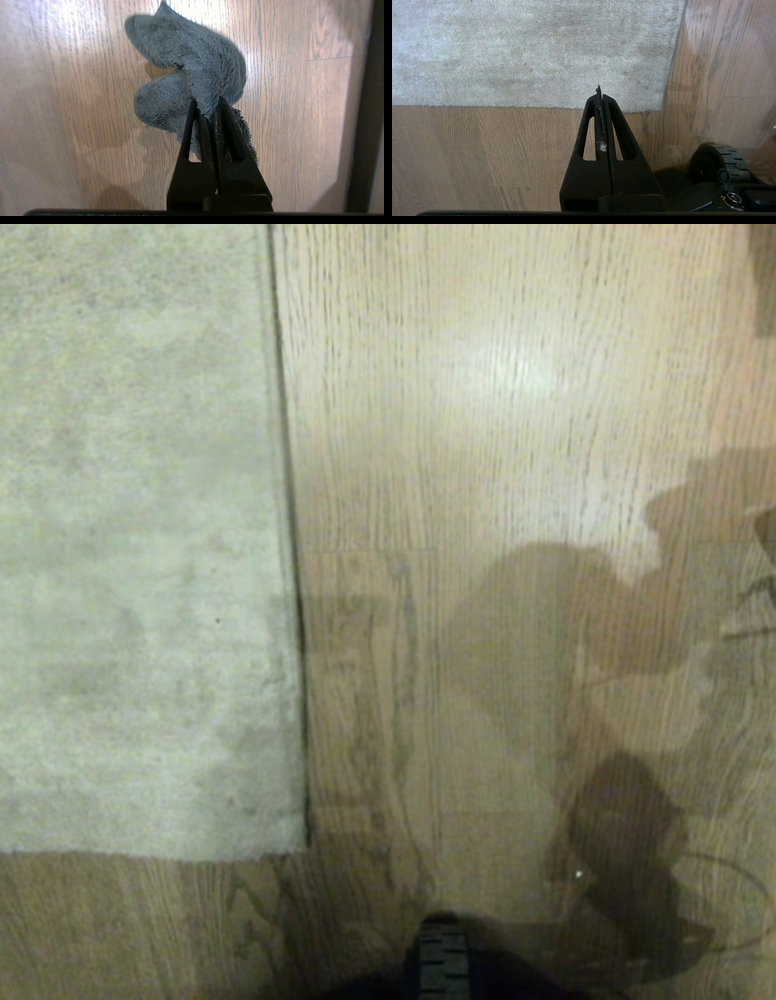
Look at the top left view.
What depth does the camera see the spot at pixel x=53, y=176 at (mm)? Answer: approx. 405 mm
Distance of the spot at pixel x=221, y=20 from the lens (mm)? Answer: approx. 372 mm
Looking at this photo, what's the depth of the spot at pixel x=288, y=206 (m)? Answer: approx. 0.484 m
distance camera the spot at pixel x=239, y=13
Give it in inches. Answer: approx. 14.7 in
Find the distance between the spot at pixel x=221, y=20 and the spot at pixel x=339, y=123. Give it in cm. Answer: approx. 37.0 cm
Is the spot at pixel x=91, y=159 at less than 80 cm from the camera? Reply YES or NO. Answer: YES
